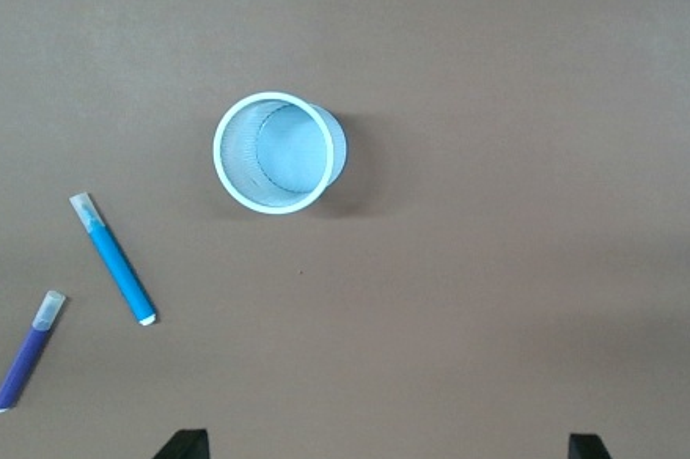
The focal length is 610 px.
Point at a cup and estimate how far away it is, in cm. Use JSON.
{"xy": [280, 146], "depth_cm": 54.1}
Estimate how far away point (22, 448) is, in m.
0.59
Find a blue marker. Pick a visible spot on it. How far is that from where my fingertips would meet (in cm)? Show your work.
Where the fingertips would meet: at (396, 448), depth ≈ 16.4 cm
Blue marker: at (106, 244), depth ≈ 55.0 cm
Forward = object depth - fingertip depth = 55.0 - 16.4 = 38.6 cm
Right of the fingertips ≈ -28.9 cm
Down from the fingertips ≈ -4.4 cm
Straight-line distance = √(forward² + right² + down²) = √(38.6² + (-28.9)² + (-4.4)²) = 48.4 cm
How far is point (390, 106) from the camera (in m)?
0.54
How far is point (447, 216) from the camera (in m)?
0.56
